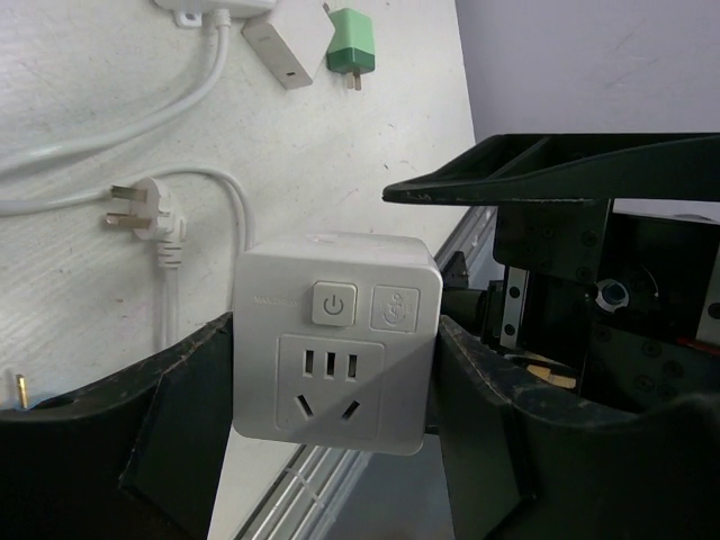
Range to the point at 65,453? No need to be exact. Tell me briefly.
Somewhere near 6 cm.
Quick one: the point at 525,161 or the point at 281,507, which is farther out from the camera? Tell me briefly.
Probably the point at 281,507.
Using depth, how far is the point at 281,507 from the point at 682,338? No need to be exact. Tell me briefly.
The distance is about 33 cm.
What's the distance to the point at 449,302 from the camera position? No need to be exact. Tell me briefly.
57 cm from the camera.
